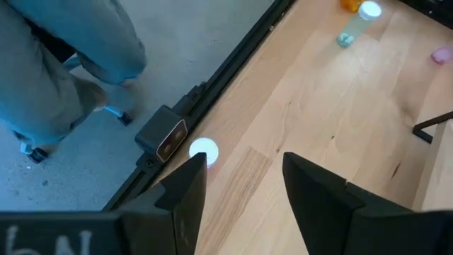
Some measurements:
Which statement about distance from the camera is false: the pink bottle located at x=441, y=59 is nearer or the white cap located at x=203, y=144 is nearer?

the pink bottle is nearer

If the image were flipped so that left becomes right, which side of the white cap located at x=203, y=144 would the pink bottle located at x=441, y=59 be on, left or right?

left

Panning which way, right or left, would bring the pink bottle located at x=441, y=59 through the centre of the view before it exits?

right

